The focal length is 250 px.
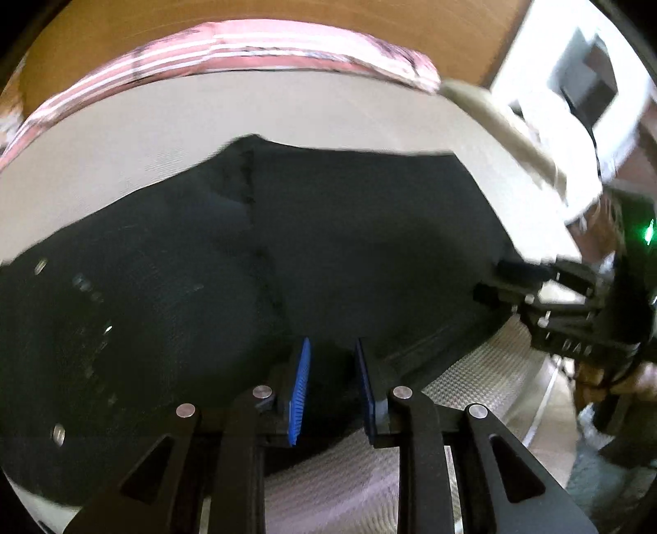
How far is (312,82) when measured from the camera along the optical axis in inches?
13.22

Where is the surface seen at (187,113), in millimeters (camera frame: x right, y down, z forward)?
(-176, -204, 229)

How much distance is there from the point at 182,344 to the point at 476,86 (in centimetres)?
97.3

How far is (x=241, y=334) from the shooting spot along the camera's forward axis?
132 millimetres

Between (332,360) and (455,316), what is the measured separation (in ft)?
0.318

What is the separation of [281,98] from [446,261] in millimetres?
301

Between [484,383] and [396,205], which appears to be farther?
[396,205]

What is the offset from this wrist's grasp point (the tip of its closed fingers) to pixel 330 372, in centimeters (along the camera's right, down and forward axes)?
(0.1, 1.7, 0.2)

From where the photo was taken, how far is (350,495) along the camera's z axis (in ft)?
0.325

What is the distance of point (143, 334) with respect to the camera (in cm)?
11.5

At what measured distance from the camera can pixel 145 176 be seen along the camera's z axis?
0.177 meters

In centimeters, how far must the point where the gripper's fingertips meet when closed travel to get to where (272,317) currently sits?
3.6

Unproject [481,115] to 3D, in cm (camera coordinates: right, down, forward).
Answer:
(45.9, -49.0, 54.5)

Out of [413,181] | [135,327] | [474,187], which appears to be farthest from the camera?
[474,187]

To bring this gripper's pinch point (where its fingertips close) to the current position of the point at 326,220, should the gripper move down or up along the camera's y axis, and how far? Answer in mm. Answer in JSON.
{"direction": "up", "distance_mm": 76}

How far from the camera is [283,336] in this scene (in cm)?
13.8

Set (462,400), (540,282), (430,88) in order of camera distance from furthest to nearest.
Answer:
(430,88) > (540,282) > (462,400)

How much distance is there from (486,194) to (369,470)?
365mm

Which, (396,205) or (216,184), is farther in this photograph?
(396,205)

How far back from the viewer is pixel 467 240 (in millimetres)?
213

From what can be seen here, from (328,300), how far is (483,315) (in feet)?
0.417

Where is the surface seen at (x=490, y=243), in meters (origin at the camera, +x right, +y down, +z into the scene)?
(0.167, -0.035, 0.224)

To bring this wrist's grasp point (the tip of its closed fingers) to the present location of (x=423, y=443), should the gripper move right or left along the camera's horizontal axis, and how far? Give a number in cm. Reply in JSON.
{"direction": "right", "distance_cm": 2.5}

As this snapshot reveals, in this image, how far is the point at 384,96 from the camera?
37.9cm

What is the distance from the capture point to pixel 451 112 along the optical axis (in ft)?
1.523

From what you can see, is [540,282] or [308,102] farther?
[308,102]

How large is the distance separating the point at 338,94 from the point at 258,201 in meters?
0.296
